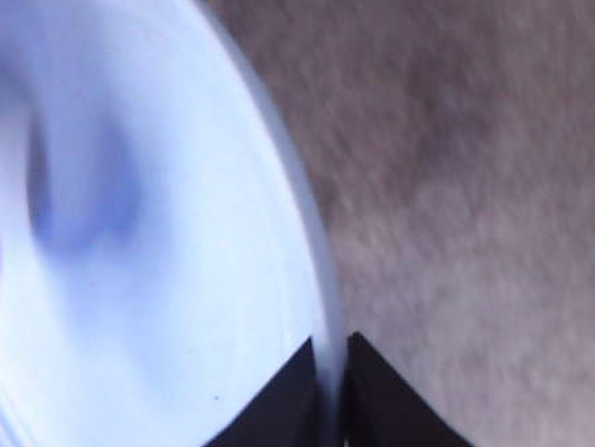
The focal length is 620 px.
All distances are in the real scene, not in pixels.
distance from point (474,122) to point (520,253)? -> 4.6 cm
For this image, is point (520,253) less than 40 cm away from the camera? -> yes
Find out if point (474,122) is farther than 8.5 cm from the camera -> yes
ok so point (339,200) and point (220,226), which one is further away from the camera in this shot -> point (339,200)
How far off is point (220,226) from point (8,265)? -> 10.2 cm
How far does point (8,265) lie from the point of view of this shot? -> 21.3 cm
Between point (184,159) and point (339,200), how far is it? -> 9.7 cm
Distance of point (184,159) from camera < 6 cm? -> no
